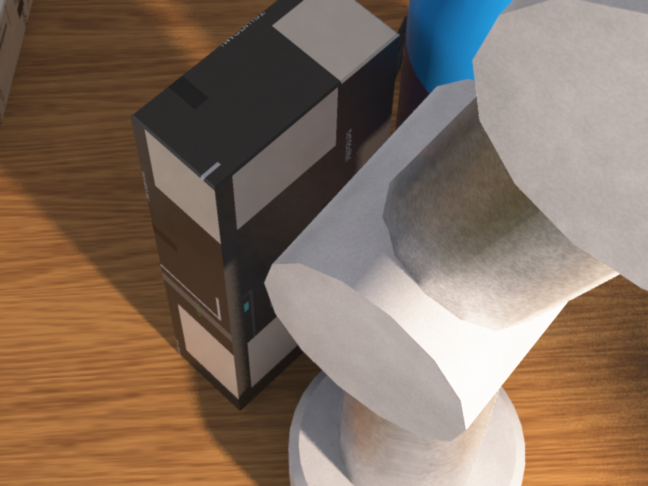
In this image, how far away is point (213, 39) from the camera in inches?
25.83

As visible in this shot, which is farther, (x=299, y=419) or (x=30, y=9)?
(x=30, y=9)

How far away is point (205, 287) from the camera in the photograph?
480 millimetres

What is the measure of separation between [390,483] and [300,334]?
11.4cm

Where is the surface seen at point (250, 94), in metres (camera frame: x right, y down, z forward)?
(-0.023, -0.046, 0.420)

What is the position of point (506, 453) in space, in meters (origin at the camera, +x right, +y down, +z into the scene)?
(0.071, 0.081, 0.521)

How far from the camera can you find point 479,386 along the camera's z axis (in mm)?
356

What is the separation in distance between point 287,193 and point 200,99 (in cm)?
4.9

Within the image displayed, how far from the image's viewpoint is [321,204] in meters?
0.48

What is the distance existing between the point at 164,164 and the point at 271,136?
0.04m

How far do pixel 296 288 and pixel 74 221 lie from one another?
26.0 cm

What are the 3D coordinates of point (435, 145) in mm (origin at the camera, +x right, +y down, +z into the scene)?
(27, -24, 328)

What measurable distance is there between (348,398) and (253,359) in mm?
85

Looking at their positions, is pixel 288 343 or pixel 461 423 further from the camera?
pixel 288 343

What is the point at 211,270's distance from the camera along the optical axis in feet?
1.51

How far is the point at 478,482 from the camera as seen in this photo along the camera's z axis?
20.27 inches

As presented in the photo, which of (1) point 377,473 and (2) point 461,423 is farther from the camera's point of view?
(1) point 377,473

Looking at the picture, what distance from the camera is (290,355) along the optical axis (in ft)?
1.86

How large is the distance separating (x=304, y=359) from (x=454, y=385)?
23.3 centimetres

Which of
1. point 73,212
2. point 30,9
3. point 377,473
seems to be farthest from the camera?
point 30,9

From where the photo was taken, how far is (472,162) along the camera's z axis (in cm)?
29.7

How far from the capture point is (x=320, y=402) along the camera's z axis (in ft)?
1.74

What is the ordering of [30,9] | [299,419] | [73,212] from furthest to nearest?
1. [30,9]
2. [73,212]
3. [299,419]
